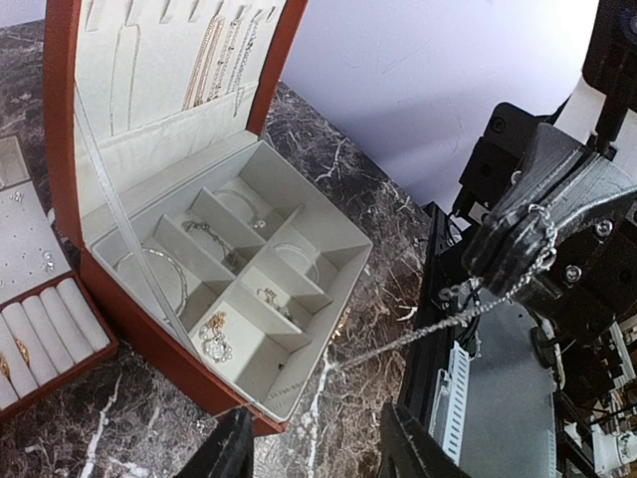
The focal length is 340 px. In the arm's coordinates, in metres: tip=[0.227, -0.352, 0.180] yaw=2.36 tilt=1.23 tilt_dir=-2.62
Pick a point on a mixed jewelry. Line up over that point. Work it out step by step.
Mixed jewelry: pixel (217, 349)
Going straight down, the gripper lands at: (174, 449)
Offset right in the image ≈ 0.020 m
Offset up in the image ≈ 0.085 m
Image right, in the arm's axes = (cos(yaw), sin(yaw)) = (cos(2.36), sin(2.36)) = (-0.710, 0.704)
Image up, in the arm's axes = (-sin(yaw), cos(yaw)) = (-0.704, -0.710)
Move = offset right · image right + offset up · image up = 0.020 · (-0.710, 0.704) + 0.085 · (-0.704, -0.710) = (-0.074, -0.046) m
Target = tip + move = (0.227, -0.352) + (-0.074, -0.046) = (0.153, -0.398) m
Distance to move = √((-0.074)² + (-0.046)²) = 0.087 m
Lined up before the move (within 0.02 m)? 0.087 ≥ 0.02, so no
